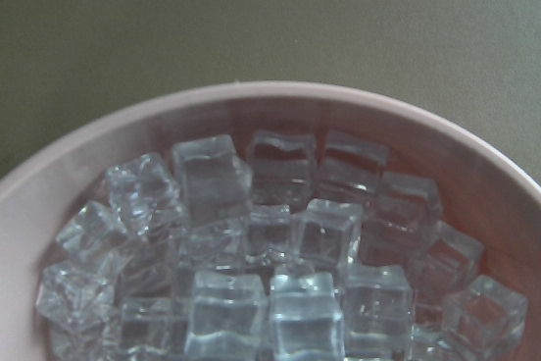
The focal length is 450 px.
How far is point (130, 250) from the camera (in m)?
0.157
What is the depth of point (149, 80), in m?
0.199
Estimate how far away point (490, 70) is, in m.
0.214
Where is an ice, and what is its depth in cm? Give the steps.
Pixel: (484, 314)
Edge pixels: (450, 343), (520, 293)
Apparent span = √((520 - 450)² + (343 - 293)²) = 86 px
True span ≈ 3.1 cm
Distance from the camera = focal length × true span / apparent span = 450 × 3.1 / 86 = 16.2 cm
